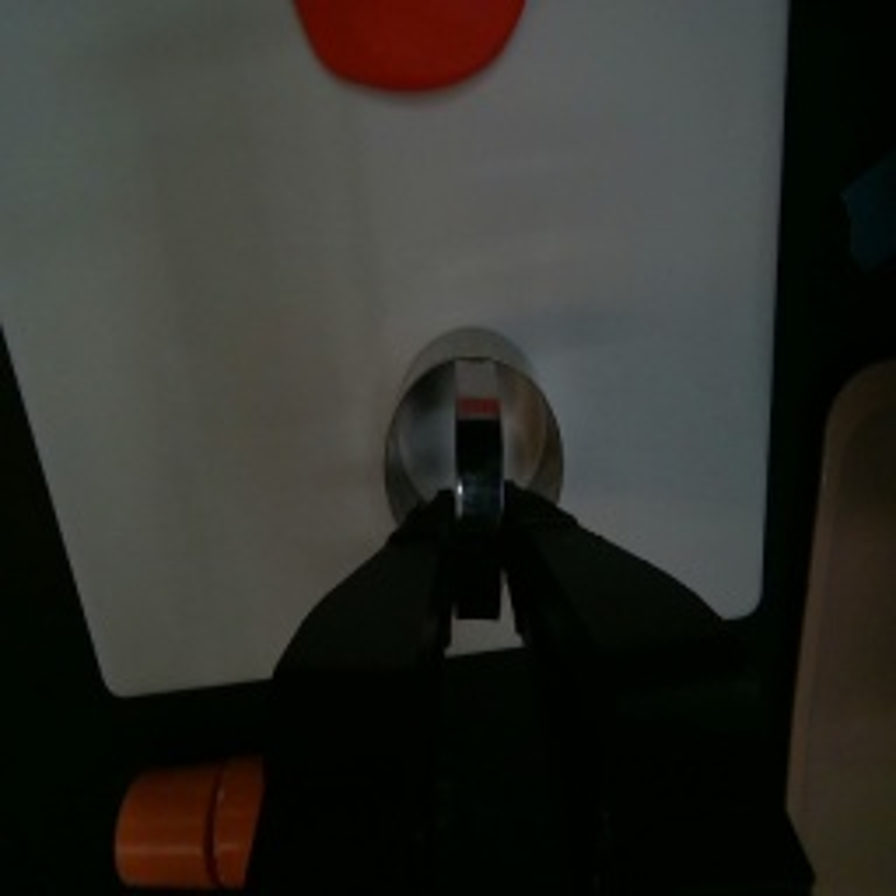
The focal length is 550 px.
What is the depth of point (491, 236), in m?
0.20
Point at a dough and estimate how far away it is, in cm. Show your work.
Pixel: (407, 36)
Edge pixels: (313, 47), (502, 47)
Apparent size = 502 - 313 = 189 px
Physical size ≈ 6.3 cm
Distance = focal length × physical size / apparent size = 550 × 6.3 / 189 = 18.3 cm
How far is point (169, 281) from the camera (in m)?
0.20
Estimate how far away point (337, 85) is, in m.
0.19
